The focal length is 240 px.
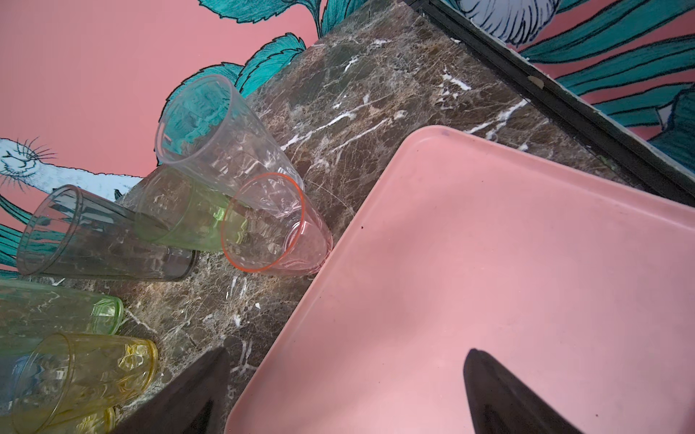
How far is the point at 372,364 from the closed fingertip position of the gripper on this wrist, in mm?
151

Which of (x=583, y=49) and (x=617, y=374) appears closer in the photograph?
(x=617, y=374)

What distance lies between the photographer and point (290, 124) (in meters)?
0.36

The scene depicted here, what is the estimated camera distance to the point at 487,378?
0.242 ft

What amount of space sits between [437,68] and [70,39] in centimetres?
45.7

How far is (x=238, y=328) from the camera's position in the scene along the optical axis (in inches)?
11.27

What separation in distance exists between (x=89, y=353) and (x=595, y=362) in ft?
1.46

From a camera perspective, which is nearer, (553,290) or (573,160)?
(553,290)

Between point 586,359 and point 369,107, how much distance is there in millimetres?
312

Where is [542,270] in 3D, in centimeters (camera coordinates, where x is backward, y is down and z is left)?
(-20.2, 3.6, -16.4)

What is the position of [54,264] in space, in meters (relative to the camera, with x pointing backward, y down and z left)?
(-0.218, 0.033, 0.259)

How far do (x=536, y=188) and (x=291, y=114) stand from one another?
12.58 inches

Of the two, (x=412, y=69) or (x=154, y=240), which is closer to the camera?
(x=154, y=240)

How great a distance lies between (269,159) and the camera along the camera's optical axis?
0.24 metres

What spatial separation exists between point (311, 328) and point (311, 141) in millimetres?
225

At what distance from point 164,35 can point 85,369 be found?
389 millimetres

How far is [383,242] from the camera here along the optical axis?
0.26 meters

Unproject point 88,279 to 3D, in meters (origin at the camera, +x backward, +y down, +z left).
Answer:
(-0.249, 0.052, 0.263)

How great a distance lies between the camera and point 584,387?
17.3cm

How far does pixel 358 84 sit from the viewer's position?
0.34 metres

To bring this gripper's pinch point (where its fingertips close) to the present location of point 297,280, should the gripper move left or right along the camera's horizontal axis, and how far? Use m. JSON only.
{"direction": "left", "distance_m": 0.054}

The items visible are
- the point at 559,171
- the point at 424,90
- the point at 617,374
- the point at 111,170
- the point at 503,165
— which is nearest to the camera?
the point at 617,374

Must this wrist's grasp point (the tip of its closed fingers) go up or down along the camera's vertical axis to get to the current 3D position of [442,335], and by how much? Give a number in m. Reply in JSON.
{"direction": "down", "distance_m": 0.040}

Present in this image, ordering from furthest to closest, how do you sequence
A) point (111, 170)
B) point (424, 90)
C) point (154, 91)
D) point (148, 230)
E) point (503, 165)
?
1. point (111, 170)
2. point (154, 91)
3. point (424, 90)
4. point (148, 230)
5. point (503, 165)

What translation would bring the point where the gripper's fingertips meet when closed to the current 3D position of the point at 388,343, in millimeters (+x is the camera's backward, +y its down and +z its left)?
(-132, 52, -41)

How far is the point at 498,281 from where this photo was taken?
211mm

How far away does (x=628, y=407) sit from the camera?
163 millimetres
